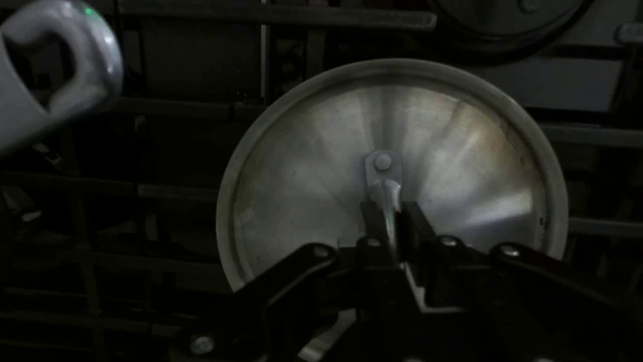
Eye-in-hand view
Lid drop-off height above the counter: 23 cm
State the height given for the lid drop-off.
23 cm
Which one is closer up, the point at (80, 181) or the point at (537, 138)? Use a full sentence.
Comparing the point at (80, 181) with the point at (537, 138), the nearer to the camera is the point at (537, 138).
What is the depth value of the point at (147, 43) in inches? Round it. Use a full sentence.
Measured from the camera, the point at (147, 43) is 9 in away.
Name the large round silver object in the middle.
a metal pot lid
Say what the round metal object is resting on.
The round metal lid is resting on dark stove grates.
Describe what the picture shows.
A dim view from above shows a black gripper at the handle of a round metal lid on a dark stovetop, with part of another shiny metal handle at the upper left.
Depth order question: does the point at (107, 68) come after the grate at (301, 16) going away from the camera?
No.
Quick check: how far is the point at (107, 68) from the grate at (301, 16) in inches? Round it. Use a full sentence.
The actual distance between the point at (107, 68) and the grate at (301, 16) is close to 5 in.
